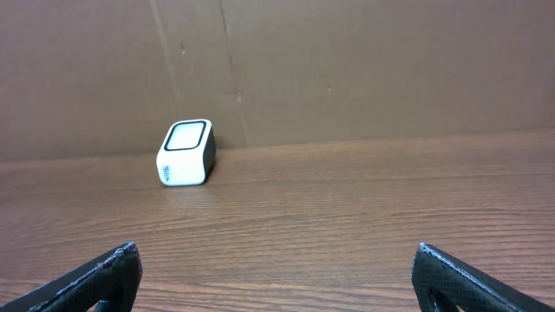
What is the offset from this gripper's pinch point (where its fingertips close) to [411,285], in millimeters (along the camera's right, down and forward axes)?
(136, 95, 182)

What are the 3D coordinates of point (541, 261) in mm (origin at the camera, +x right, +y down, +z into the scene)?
(271, 108, 284)

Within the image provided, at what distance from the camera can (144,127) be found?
674mm

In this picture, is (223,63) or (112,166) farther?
(112,166)

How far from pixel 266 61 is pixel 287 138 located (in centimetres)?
16.9

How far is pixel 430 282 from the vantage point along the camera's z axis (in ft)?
0.275

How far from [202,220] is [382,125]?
40.7 cm

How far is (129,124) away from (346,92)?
50.9 cm

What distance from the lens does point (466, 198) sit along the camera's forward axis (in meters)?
0.387

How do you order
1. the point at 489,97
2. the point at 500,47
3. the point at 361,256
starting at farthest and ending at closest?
1. the point at 489,97
2. the point at 500,47
3. the point at 361,256

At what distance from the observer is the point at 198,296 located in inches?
11.67

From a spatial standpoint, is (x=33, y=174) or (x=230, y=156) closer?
(x=230, y=156)

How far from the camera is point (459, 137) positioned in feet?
1.837

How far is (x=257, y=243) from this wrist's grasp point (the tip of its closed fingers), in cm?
27.6

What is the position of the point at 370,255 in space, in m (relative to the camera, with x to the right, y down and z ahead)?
(0.109, 0.114, 0.318)

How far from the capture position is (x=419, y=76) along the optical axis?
1.767ft

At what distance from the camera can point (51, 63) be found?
0.638 m

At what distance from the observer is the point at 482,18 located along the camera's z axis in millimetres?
485

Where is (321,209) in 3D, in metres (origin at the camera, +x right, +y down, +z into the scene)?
(0.067, 0.079, 0.406)

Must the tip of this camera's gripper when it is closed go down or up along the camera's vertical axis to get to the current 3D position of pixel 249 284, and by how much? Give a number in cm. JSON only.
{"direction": "down", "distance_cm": 10.6}

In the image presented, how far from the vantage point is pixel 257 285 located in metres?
0.300

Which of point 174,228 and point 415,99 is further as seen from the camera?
point 415,99

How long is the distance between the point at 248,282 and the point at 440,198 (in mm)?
288

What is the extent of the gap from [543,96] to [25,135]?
46.50 inches

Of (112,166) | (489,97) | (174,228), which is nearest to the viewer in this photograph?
(174,228)

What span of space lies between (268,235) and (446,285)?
0.306m

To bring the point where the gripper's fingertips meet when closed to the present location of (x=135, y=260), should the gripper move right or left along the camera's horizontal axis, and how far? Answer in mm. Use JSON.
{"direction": "left", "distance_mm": 46}
